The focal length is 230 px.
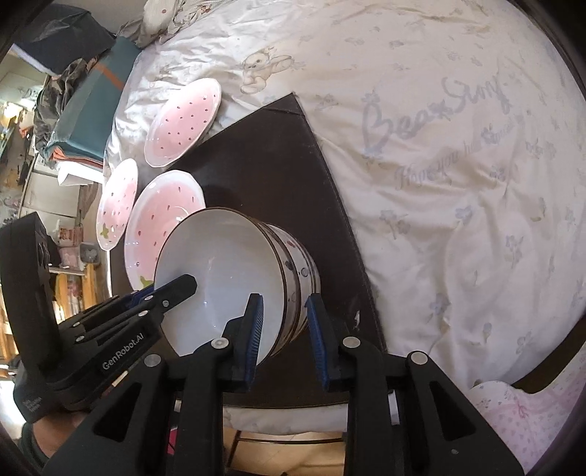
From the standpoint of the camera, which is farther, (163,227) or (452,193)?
(163,227)

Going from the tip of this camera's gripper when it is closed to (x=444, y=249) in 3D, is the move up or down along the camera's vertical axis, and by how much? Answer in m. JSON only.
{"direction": "up", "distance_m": 0.031}

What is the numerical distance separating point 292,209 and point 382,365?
0.204 m

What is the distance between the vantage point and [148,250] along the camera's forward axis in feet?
1.075

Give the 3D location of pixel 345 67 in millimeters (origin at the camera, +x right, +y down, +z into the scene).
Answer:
(84, -241, 230)

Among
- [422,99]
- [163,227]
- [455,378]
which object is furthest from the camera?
[163,227]

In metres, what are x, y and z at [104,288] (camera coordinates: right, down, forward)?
(-1.322, 0.329, 1.246)

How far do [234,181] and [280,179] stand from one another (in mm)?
66

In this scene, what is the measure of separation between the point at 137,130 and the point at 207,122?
303 mm

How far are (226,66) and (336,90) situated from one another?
0.269 metres

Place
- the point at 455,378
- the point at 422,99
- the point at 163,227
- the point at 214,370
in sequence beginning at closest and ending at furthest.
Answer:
1. the point at 214,370
2. the point at 455,378
3. the point at 422,99
4. the point at 163,227

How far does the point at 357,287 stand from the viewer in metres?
0.208

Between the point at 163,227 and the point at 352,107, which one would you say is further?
the point at 163,227

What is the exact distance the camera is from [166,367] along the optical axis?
0.209ft

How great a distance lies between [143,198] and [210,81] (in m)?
0.247

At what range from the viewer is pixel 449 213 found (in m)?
0.167

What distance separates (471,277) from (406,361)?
154mm

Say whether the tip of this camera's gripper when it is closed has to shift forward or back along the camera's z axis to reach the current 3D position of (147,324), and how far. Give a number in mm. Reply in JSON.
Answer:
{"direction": "back", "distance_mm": 20}

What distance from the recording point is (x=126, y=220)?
380 mm

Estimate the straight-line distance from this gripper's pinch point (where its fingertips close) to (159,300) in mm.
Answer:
90

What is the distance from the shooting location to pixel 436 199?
0.175 m

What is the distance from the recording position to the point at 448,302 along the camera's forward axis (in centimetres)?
16.0

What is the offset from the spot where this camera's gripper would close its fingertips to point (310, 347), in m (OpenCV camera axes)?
(0.026, 0.071, 0.086)

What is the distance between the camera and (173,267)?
16.7 cm

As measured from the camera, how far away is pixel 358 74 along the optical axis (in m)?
0.221

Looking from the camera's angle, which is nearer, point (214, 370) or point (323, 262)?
point (214, 370)

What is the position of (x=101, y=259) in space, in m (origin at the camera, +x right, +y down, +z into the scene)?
(-1.431, 0.124, 1.332)
